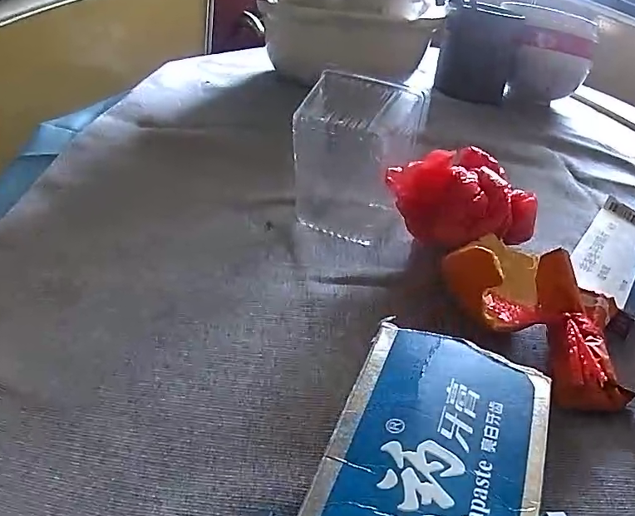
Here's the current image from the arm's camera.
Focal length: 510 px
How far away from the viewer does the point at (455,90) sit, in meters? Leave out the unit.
0.502
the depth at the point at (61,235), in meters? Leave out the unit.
0.260
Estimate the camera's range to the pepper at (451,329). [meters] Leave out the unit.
Not visible
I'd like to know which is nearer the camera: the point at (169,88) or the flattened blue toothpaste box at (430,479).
flattened blue toothpaste box at (430,479)
